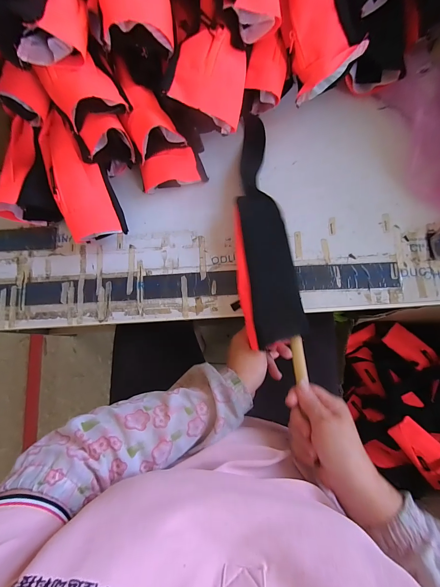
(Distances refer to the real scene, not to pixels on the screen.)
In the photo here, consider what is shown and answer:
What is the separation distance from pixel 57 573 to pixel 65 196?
1.367 feet

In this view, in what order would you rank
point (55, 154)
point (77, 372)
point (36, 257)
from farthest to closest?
1. point (77, 372)
2. point (36, 257)
3. point (55, 154)

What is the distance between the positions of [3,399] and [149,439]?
1226 mm

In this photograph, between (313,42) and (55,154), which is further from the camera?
(55,154)

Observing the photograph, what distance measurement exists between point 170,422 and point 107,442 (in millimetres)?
69

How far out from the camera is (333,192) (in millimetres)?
445

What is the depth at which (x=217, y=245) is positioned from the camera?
0.452m

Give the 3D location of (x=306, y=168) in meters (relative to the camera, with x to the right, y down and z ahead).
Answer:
(0.141, -0.203, 0.452)

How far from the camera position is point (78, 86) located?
1.155 ft

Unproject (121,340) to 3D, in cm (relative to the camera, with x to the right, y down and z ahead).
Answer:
(-18.4, 8.9, 52.3)

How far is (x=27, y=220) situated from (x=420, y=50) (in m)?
0.718

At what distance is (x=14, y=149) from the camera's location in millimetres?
435

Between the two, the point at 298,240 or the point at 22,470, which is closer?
the point at 22,470

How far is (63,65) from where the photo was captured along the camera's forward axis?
34.1 cm

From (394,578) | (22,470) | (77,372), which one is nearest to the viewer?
(394,578)

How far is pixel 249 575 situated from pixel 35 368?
4.238ft

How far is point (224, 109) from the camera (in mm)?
387

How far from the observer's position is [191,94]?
1.204 ft

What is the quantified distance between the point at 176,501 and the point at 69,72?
18.74 inches

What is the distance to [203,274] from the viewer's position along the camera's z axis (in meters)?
0.444

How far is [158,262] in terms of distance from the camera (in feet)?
1.485

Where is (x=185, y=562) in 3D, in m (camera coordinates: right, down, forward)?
(-0.023, 0.178, 0.185)
